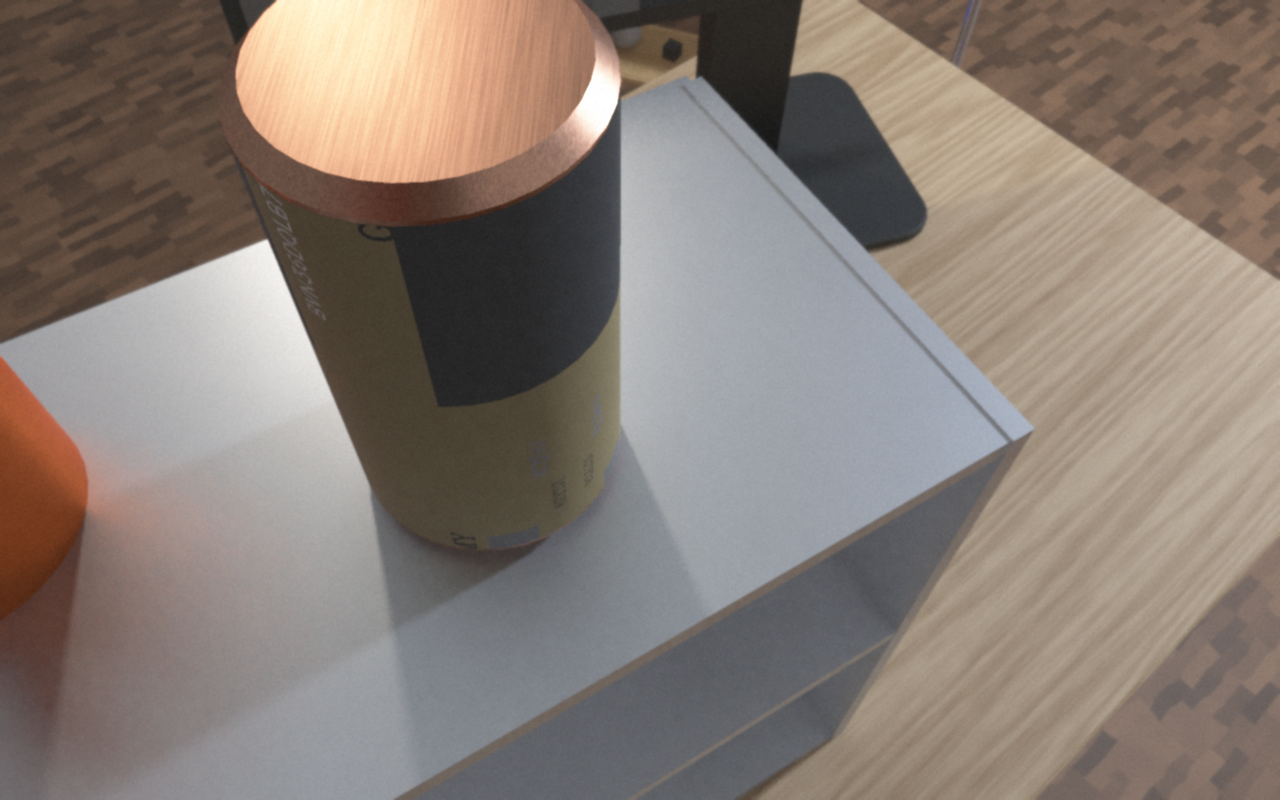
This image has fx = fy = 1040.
Q1. Point (730, 96) is how far from the can seen at (448, 244)?
Options: 0.94 m | 0.54 m
A1. 0.54 m

Q2. Depth to the can seen at (448, 244), please.
Options: 0.16 m | 0.32 m | 0.63 m
A2. 0.16 m

Q3. What depth does the camera see point (730, 96) at?
Options: 0.66 m | 2.36 m | 1.25 m | 4.46 m
A3. 0.66 m

Q4. Determine whether point (159, 528) or point (801, 58) is closer to the camera.
Options: point (159, 528) | point (801, 58)
A4. point (159, 528)

